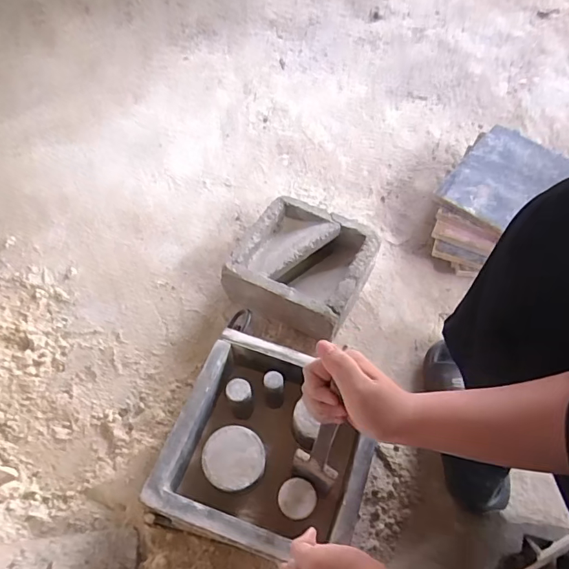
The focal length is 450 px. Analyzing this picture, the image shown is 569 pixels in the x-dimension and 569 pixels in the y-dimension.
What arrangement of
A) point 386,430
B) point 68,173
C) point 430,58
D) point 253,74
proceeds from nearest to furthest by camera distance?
point 386,430 < point 68,173 < point 253,74 < point 430,58

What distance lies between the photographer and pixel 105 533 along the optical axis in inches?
22.64

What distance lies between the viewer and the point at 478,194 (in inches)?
32.02

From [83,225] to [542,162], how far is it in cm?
87.8

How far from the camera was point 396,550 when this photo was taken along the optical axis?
1.946ft

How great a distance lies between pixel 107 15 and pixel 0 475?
111.8 cm

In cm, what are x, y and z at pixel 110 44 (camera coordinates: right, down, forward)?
(-41.5, -57.0, 113.2)

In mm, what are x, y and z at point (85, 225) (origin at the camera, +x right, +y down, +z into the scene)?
(-365, -106, 852)

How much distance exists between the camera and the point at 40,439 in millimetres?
668

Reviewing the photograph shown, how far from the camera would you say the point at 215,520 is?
498 millimetres

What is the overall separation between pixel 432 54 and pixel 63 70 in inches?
36.72

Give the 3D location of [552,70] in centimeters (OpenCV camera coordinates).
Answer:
(73.7, -58.4, 125.5)

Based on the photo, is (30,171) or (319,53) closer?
(30,171)

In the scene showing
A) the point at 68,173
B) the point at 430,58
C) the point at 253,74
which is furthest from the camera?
the point at 430,58

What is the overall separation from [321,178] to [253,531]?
2.239 feet

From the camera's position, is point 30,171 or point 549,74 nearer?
point 30,171

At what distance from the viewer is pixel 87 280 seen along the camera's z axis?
2.638ft

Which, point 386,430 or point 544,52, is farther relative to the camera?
point 544,52

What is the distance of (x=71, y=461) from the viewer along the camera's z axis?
2.122ft

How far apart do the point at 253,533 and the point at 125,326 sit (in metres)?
0.408

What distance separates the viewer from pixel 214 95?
3.394ft

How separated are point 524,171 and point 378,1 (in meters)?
0.801

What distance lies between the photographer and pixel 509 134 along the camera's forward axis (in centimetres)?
91.3
